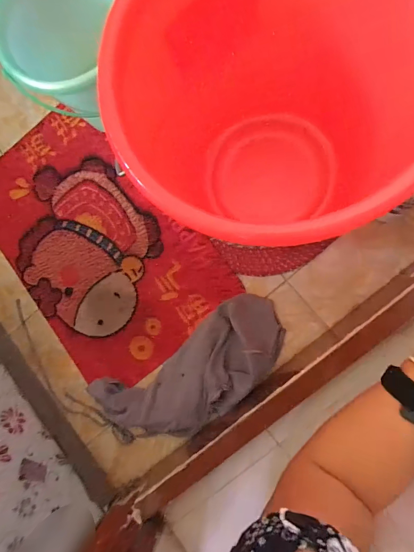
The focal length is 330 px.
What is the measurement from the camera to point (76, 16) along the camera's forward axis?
547 mm

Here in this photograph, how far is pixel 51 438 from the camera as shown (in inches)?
24.60

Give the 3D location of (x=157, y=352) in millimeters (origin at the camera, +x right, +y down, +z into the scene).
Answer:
(-103, 159, 682)

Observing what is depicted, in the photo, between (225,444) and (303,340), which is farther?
(303,340)

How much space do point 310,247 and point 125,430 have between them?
1.673ft

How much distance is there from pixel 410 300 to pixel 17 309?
767mm

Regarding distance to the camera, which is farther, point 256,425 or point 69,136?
point 69,136

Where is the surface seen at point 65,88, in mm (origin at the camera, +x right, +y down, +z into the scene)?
(-215, -286, 502)

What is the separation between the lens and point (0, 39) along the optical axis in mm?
493

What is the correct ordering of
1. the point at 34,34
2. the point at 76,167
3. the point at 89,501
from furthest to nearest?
1. the point at 76,167
2. the point at 89,501
3. the point at 34,34

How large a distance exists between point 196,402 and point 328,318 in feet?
0.975

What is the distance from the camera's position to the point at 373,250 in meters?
0.595

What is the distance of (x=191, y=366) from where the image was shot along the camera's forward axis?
2.067 ft

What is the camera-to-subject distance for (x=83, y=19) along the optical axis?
55.2 cm

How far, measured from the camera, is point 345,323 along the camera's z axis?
601mm

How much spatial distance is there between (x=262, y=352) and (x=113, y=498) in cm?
40.2

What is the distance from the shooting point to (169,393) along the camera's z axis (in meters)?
0.648

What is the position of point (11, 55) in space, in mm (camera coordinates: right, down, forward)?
(-301, -340, 507)

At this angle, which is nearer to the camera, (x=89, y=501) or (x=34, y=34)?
(x=34, y=34)

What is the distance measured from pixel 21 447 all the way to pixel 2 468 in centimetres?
4.6

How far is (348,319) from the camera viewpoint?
602 mm

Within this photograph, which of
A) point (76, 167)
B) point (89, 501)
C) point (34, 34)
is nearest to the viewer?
point (34, 34)

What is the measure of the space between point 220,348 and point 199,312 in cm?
7.8
